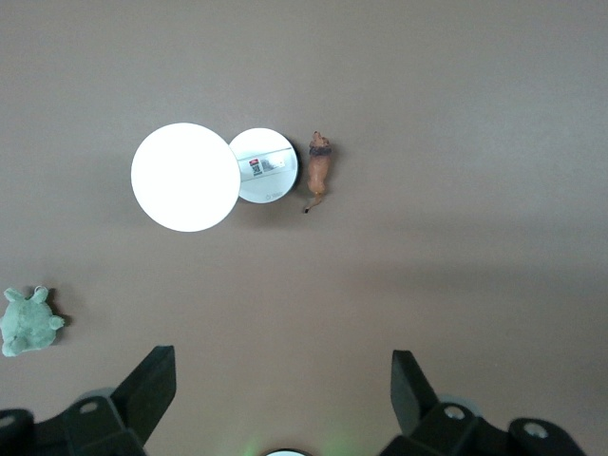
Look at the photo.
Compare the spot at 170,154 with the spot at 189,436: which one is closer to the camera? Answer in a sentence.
Comparing how far the spot at 170,154 and the spot at 189,436 are from the camera, the nearer is the spot at 170,154.
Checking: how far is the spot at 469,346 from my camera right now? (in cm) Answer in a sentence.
The estimated depth of the spot at 469,346 from the camera is 64.9 centimetres.
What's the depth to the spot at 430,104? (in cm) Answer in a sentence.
The photo places the spot at 430,104 at a depth of 58.7 centimetres.
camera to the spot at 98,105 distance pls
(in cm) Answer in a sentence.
The spot at 98,105 lies at roughly 60.8 centimetres from the camera.
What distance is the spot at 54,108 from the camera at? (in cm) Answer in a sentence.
The distance between the lens and the spot at 54,108 is 61.1 centimetres.
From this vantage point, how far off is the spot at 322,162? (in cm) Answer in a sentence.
The z-distance from the camera to the spot at 322,162 is 55.3 centimetres.
